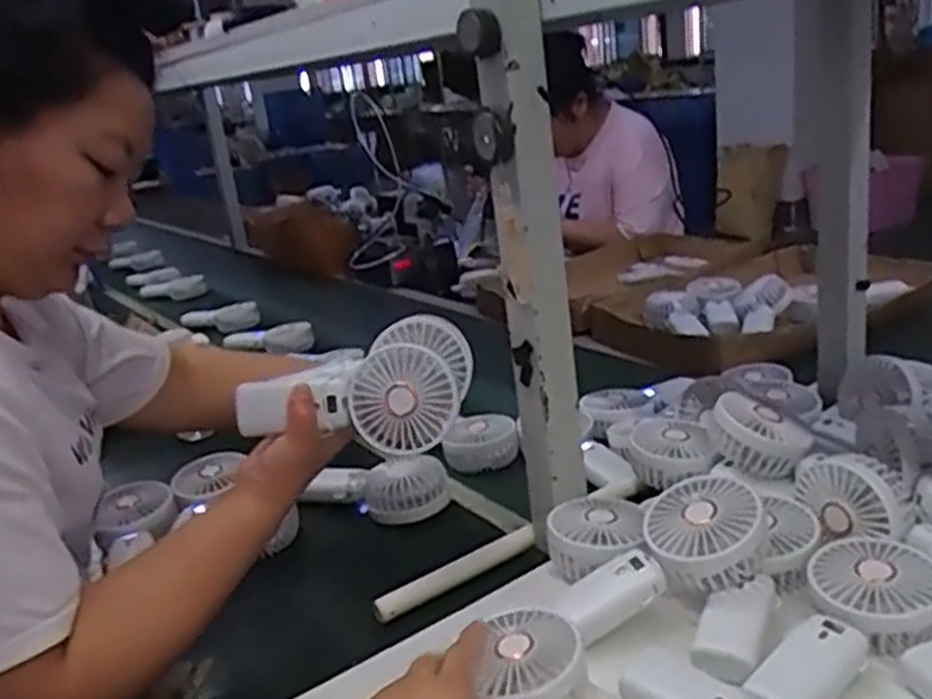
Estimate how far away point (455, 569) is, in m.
0.728
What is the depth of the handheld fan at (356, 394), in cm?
68.4
